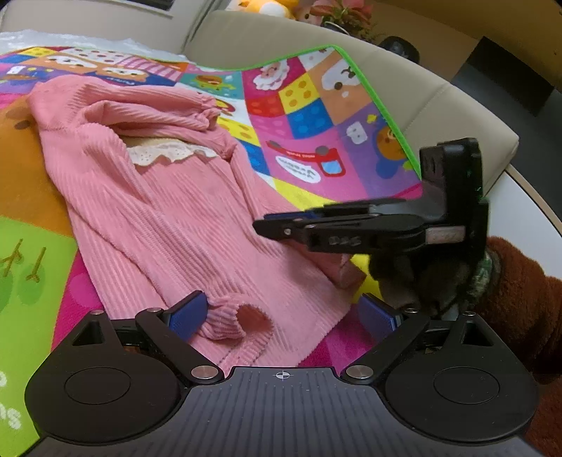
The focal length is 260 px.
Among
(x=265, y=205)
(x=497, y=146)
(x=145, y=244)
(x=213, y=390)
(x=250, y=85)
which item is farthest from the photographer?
(x=250, y=85)

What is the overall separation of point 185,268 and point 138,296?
0.036 m

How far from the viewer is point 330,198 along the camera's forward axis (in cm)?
42.1

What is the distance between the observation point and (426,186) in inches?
8.44

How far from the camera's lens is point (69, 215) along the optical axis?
4.87 inches

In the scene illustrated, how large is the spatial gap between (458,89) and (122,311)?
59.4 centimetres

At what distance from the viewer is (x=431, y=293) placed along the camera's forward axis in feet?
0.619

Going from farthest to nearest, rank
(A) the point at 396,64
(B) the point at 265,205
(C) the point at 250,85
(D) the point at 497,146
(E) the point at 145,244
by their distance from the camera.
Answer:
(C) the point at 250,85 > (A) the point at 396,64 > (D) the point at 497,146 > (B) the point at 265,205 > (E) the point at 145,244

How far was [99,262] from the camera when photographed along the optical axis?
119mm

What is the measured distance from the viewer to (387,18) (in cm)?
90.3

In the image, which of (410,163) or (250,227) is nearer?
(250,227)

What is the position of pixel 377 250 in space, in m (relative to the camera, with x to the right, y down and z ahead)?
(0.063, 0.012, 0.169)

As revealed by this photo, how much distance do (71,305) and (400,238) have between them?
0.199 metres

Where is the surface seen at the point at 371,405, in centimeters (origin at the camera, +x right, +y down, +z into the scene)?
(2.0, 3.9, 4.8)

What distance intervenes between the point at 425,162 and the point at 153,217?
228 mm

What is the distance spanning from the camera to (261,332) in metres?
0.144

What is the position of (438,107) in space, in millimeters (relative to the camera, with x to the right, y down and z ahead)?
(291, -238, 391)

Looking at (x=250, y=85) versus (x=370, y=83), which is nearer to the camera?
(x=370, y=83)

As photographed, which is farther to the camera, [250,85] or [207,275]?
[250,85]

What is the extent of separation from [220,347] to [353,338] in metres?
0.123

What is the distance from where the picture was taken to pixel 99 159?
151mm

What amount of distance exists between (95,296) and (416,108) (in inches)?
21.47

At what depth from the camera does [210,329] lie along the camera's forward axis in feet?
0.428
